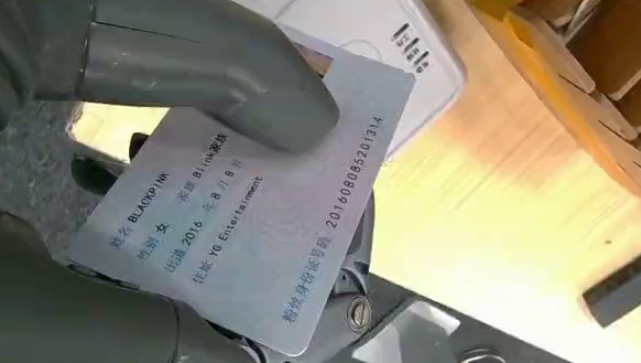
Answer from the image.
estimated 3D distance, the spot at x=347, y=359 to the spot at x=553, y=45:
1.844m.
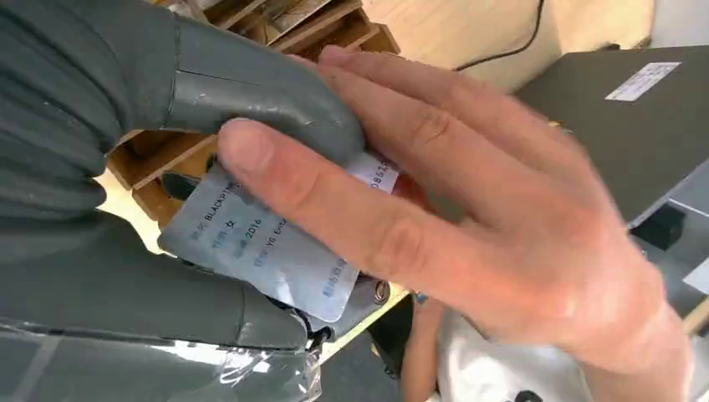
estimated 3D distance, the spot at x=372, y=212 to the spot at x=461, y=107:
0.050m.
